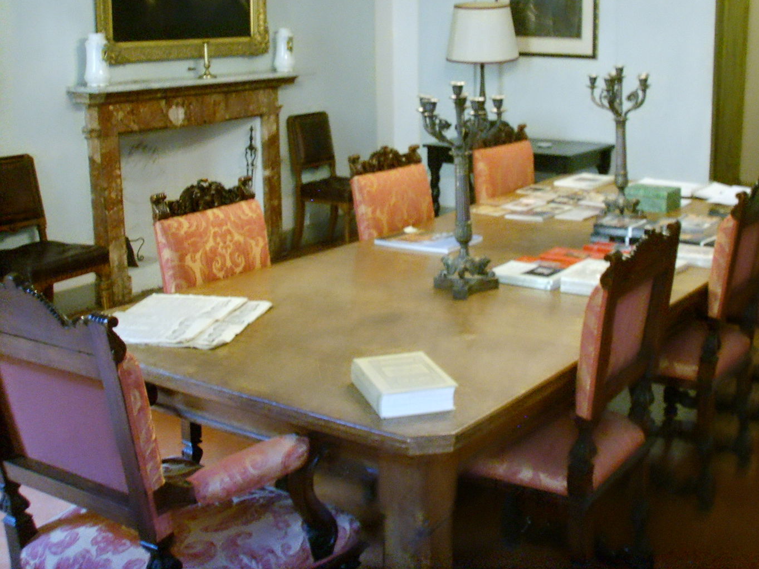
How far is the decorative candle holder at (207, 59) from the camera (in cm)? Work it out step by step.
Opposite edges: (203, 42), (212, 78)
Actual span ~ 22.4 cm
Apparent span = sqrt((212 - 203)**2 + (78 - 42)**2) = 37 px
Focal length ~ 1000 px
Depth = focal length * actual span / apparent span = 1000 * 22.4 / 37 = 605.4 cm
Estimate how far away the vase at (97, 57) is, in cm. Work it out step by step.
Opposite edges: (97, 32), (97, 87)
Actual span ~ 29.7 cm
Apparent span = 87 - 32 = 55 px
Depth = focal length * actual span / apparent span = 1000 * 29.7 / 55 = 540.0 cm
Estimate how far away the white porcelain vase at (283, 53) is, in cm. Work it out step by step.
Opposite edges: (283, 27), (283, 72)
Actual span ~ 30.0 cm
Apparent span = 72 - 27 = 45 px
Depth = focal length * actual span / apparent span = 1000 * 30.0 / 45 = 666.7 cm
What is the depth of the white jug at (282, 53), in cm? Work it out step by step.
Opposite edges: (286, 28), (282, 72)
Actual span ~ 29.6 cm
Apparent span = sqrt((286 - 282)**2 + (72 - 28)**2) = 44 px
Depth = focal length * actual span / apparent span = 1000 * 29.6 / 44 = 672.7 cm
